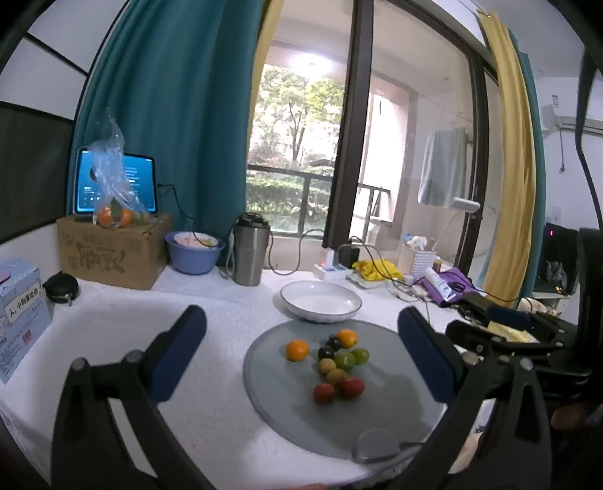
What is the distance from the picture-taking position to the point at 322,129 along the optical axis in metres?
0.746

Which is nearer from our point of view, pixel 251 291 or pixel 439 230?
pixel 251 291

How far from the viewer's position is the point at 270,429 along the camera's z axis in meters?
0.190

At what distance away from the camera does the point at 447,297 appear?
0.545 metres

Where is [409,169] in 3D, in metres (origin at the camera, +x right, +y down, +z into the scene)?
(0.470, -0.316, 0.877)

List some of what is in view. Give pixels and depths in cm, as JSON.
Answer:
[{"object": "round grey mat", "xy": [286, 411], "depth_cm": 21.9}, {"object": "empty white bowl", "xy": [320, 302], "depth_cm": 51.3}]

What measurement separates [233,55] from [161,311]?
1.995ft

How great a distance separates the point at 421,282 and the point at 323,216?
42.7cm

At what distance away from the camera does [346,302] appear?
0.515 m

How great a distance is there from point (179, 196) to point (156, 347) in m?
0.655

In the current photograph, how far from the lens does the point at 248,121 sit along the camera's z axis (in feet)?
1.669

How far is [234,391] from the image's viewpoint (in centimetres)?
23.7

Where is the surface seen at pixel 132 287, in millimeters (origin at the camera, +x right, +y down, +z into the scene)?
(-356, 95, 391)

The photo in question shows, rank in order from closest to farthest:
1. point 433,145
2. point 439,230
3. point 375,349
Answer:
1. point 375,349
2. point 433,145
3. point 439,230

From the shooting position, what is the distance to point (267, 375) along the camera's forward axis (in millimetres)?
277

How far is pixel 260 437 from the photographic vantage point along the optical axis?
0.178 meters

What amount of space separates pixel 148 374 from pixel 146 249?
0.414m
